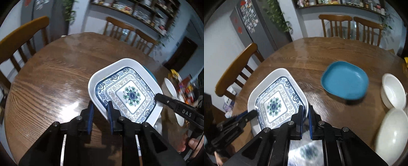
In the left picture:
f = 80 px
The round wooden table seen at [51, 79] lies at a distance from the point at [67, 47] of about 0.19 m.
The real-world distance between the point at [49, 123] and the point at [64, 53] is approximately 0.26 m.
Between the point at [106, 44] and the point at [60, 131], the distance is 0.46 m.
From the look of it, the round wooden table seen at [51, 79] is 0.19 m from the camera.
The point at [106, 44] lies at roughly 0.42 m from the camera.
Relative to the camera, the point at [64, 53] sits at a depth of 0.27 m.
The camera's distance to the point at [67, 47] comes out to 0.30 m.
